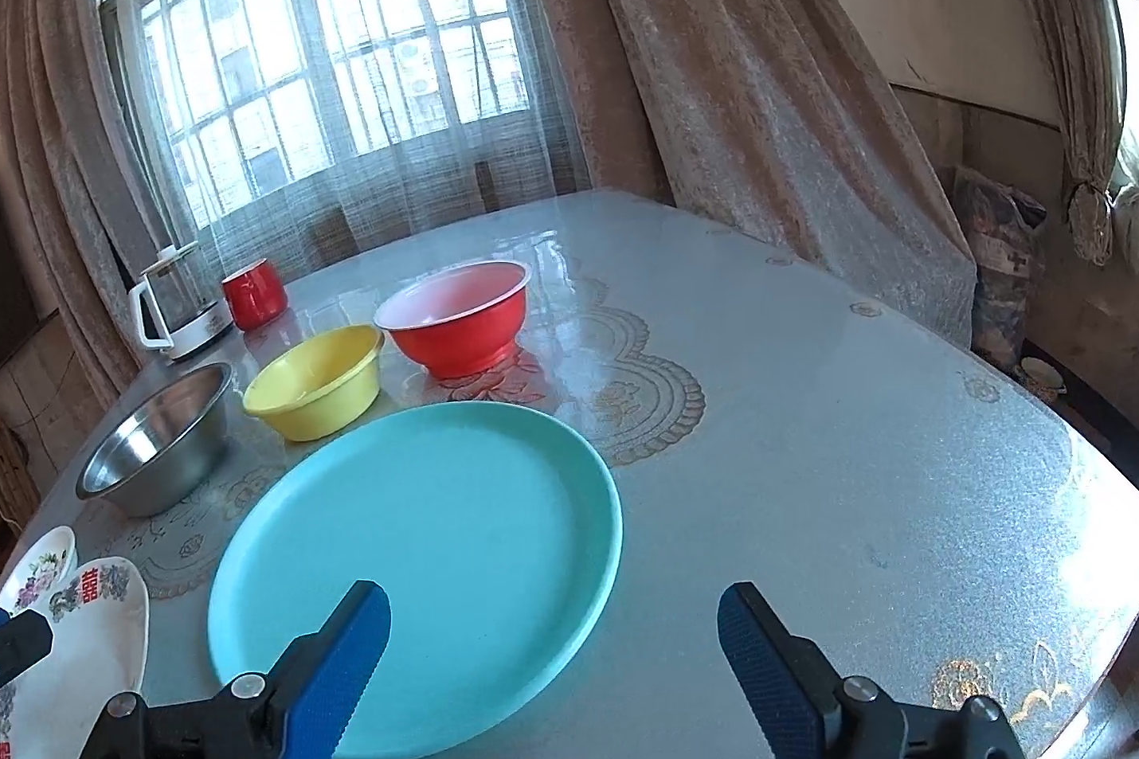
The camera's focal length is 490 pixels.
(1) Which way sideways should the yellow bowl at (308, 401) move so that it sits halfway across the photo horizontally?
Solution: right
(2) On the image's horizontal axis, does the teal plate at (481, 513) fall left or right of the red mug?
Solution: right
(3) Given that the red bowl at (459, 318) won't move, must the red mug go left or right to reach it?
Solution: right
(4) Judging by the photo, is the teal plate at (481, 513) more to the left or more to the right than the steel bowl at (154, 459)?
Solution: right
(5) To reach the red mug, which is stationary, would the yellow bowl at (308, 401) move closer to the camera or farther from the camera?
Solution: farther
